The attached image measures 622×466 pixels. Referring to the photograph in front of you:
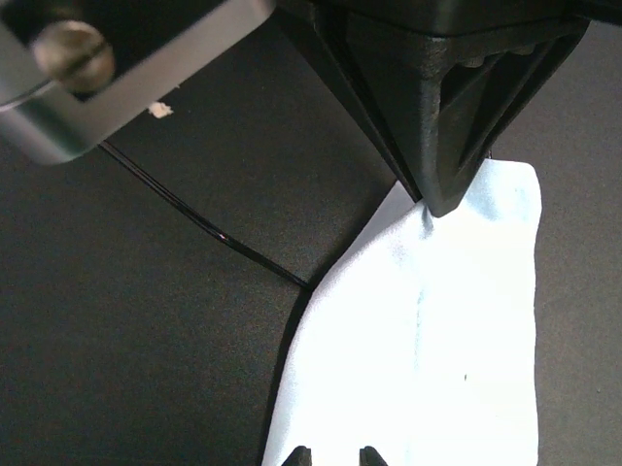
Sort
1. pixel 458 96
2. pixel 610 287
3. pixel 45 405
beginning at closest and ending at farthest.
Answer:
pixel 458 96 < pixel 45 405 < pixel 610 287

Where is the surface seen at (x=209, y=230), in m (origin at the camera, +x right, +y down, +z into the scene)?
(-0.040, -0.001, 0.170)

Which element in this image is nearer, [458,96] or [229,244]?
[458,96]

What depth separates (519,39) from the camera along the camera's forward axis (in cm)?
7.7

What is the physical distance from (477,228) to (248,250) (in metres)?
0.094

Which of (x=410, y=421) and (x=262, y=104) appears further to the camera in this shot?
(x=262, y=104)

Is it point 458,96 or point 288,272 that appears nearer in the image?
point 458,96

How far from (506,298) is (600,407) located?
0.055 meters

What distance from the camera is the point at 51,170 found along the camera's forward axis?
173mm

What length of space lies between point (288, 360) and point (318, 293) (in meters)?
0.026

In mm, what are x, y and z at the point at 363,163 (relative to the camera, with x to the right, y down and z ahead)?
(23, -30, 182)

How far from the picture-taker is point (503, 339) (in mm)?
162

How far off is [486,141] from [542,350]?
91mm

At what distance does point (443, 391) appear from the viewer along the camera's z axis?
0.155m

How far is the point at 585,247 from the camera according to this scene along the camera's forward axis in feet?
0.580

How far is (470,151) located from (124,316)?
0.437 ft

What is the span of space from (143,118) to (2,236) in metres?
0.069

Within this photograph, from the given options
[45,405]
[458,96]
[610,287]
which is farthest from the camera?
[610,287]

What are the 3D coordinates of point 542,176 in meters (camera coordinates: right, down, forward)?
(0.105, -0.026, 0.185)

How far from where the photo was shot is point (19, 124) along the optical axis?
44 mm

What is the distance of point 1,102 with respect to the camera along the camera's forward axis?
0.042 m

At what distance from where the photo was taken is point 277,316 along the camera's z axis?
16.2 cm

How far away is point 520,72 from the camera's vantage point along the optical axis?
0.103m
